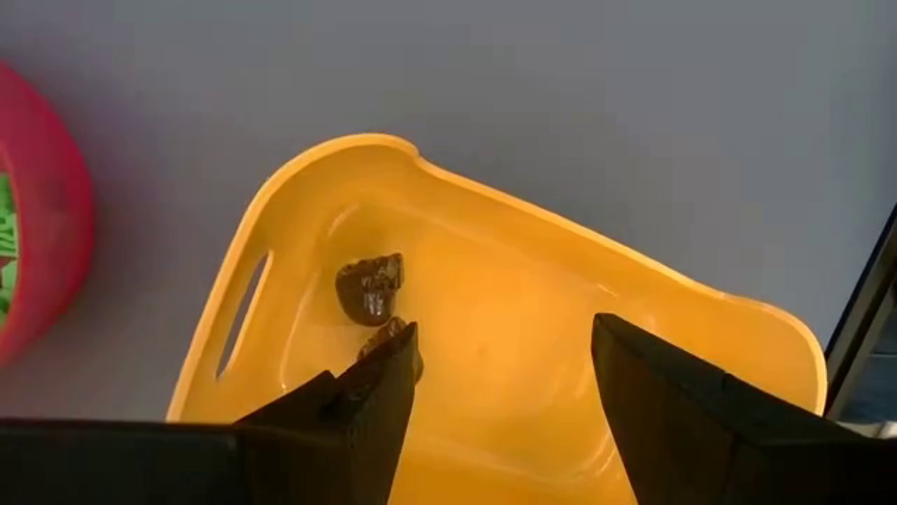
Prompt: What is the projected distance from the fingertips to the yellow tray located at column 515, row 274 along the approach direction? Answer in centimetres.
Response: About 5.5 centimetres.

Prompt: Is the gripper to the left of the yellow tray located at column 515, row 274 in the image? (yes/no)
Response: Yes.

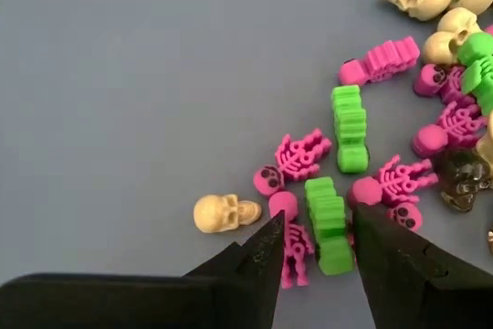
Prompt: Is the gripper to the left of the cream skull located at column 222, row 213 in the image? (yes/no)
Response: No.

